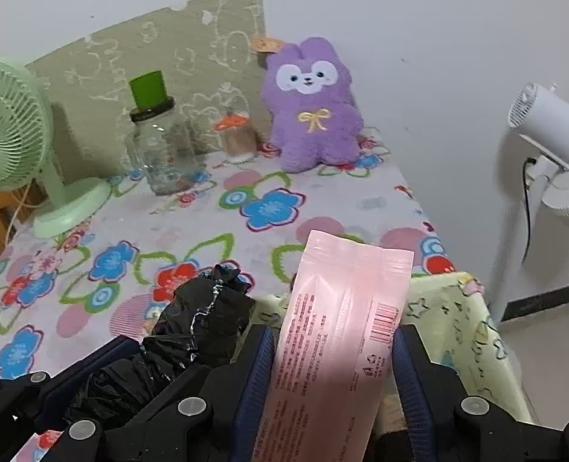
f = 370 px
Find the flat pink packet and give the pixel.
<336, 359>
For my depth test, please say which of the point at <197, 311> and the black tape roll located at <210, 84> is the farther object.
no black tape roll in view
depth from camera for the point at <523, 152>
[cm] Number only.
68.3
